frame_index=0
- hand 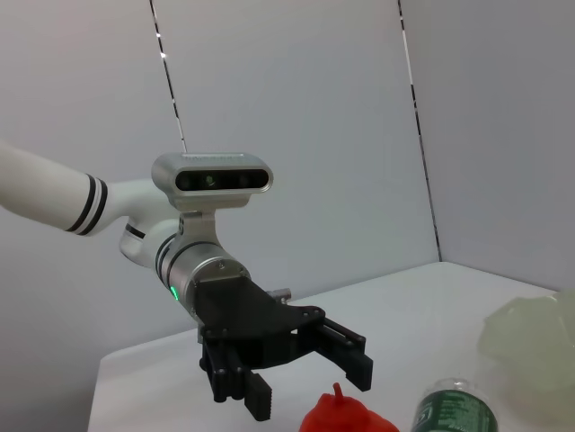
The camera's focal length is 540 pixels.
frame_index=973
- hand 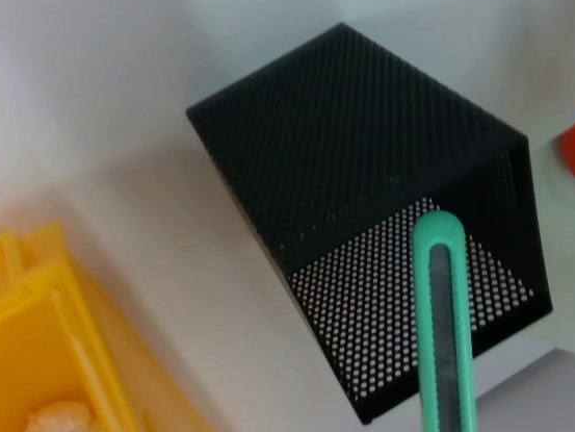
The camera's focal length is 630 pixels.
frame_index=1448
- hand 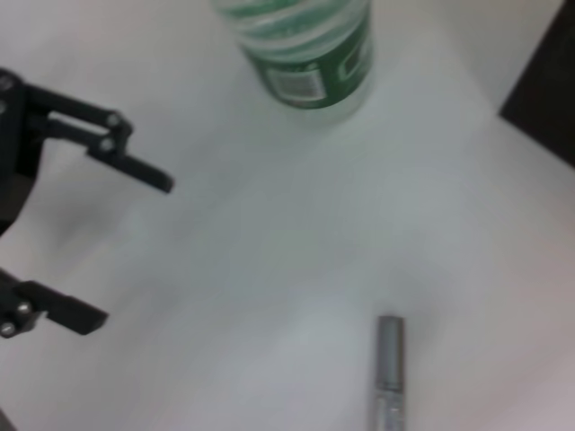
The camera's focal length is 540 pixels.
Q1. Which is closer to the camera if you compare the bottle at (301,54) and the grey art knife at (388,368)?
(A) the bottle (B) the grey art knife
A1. A

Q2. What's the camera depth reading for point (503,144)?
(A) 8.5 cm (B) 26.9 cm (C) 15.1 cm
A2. B

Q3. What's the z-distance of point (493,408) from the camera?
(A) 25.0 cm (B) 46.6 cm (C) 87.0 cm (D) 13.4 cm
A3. A

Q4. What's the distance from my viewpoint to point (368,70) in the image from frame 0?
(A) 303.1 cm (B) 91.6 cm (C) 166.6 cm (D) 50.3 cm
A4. B

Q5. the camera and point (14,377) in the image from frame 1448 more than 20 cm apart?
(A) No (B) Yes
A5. B

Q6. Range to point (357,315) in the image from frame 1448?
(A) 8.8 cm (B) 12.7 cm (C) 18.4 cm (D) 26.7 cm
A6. D

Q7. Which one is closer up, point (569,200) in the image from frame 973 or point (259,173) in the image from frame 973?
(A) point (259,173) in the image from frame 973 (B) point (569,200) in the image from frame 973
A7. A

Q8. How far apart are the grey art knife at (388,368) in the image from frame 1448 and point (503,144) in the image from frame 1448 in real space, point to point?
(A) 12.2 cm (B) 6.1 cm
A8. A

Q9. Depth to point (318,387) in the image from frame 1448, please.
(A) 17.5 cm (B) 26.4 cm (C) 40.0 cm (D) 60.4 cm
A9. B

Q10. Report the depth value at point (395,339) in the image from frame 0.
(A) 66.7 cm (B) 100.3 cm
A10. A

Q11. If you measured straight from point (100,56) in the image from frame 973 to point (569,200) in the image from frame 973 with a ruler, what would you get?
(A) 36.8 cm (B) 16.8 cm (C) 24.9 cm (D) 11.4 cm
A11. C

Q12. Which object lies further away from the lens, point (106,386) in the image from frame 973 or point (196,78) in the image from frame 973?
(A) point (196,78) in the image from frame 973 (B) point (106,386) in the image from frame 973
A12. A

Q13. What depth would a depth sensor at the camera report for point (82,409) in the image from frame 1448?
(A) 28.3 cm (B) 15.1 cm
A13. A

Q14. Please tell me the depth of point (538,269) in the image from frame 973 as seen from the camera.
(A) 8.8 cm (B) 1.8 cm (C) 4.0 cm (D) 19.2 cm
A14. D

